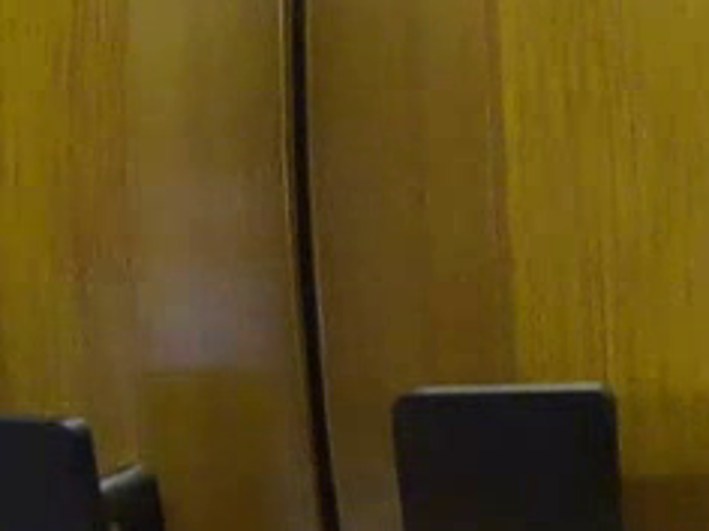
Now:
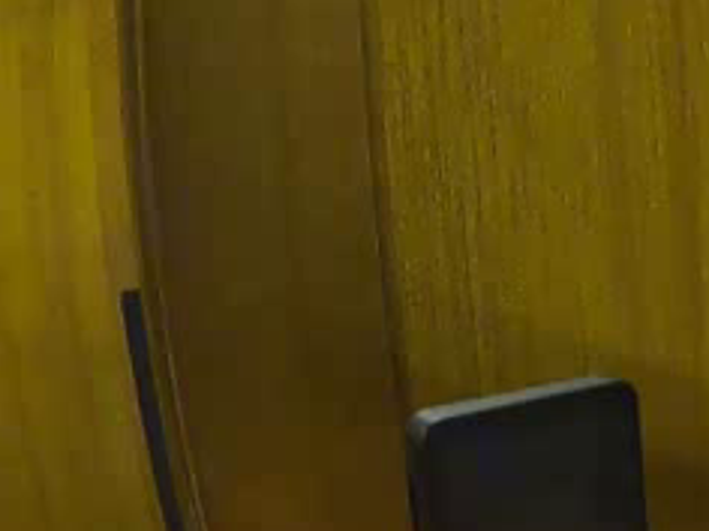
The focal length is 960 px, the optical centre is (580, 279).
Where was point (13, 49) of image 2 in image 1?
out of view
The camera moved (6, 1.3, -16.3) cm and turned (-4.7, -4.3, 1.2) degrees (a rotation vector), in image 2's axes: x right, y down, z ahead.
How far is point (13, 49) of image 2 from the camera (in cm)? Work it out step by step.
Same point in image 1: out of view, so can't triangulate
Estimated depth ≈ 33.9 cm
